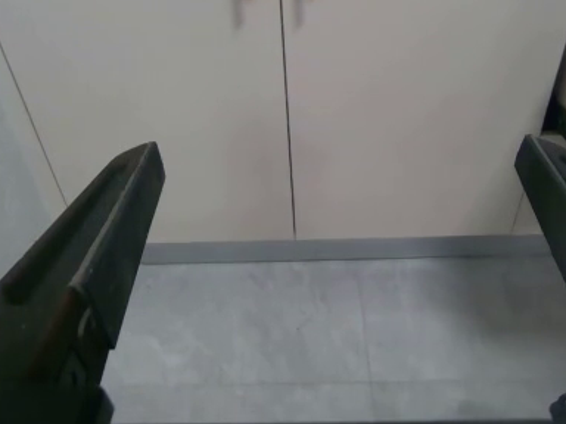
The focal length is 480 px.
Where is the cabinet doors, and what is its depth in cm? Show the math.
Position in the image: (279, 55)
Edges: (16, 78), (284, 63)
Apparent span = sqrt((284 - 16)**2 + (78 - 63)**2) = 268 px
True span ~ 40.0 cm
Depth = focal length * true span / apparent span = 480 * 40.0 / 268 = 71.6 cm
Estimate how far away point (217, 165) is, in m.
0.818
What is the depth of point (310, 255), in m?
1.022
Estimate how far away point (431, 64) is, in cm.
70.7
